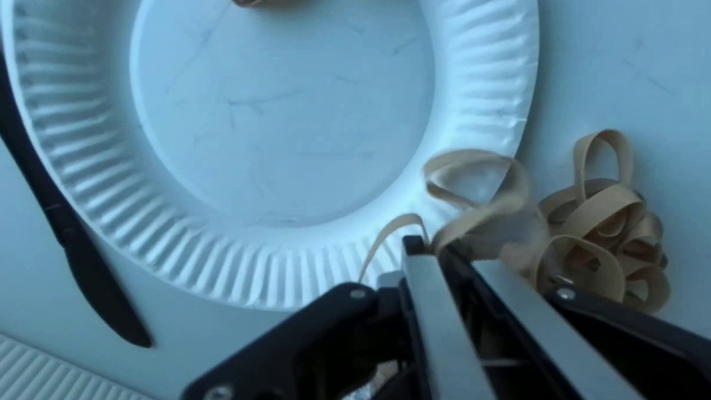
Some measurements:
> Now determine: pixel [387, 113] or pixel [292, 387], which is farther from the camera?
Pixel [387, 113].
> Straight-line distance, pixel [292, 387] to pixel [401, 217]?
Approximately 5.7 inches.
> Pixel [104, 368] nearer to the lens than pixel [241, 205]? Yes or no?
No.
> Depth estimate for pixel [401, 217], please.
Approximately 8.7 inches.
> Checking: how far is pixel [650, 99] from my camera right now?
Approximately 8.7 inches.
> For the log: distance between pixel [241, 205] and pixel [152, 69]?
Approximately 2.9 inches.
